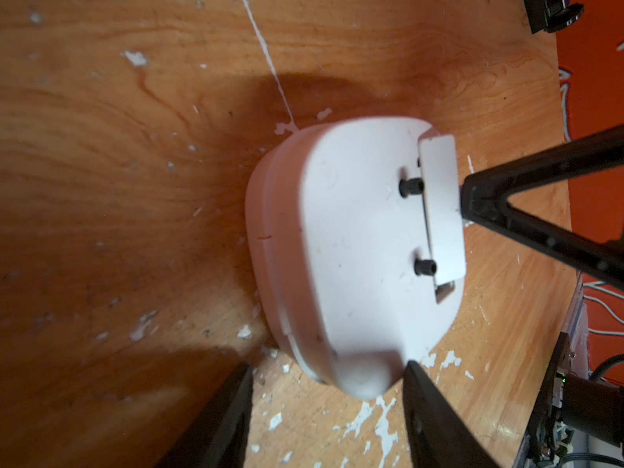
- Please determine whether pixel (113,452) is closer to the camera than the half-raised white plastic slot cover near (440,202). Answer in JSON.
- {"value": true}
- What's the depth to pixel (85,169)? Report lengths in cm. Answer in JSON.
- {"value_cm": 7.3}
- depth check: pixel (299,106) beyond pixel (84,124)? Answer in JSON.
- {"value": true}
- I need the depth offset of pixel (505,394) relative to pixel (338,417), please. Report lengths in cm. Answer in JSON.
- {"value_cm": 13.0}
